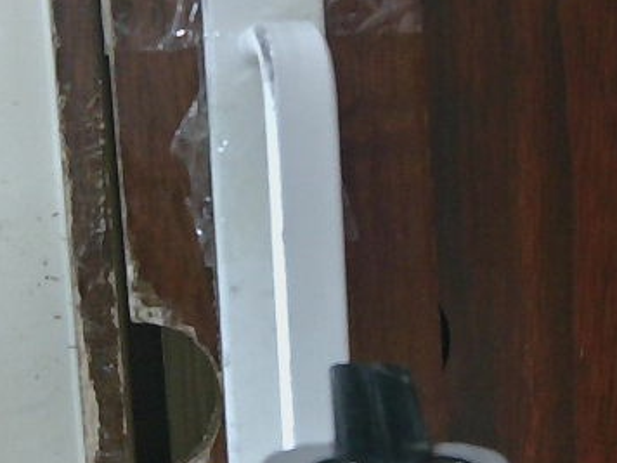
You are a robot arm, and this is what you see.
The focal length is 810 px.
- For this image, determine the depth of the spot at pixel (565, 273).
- 26.4 cm.
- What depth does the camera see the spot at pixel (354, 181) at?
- 24.8 cm.
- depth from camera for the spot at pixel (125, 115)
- 23.3 cm.
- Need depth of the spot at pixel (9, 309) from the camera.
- 23.9 cm.
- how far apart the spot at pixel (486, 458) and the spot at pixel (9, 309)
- 16.2 cm.
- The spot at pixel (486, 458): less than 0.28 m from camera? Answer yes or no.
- Yes.
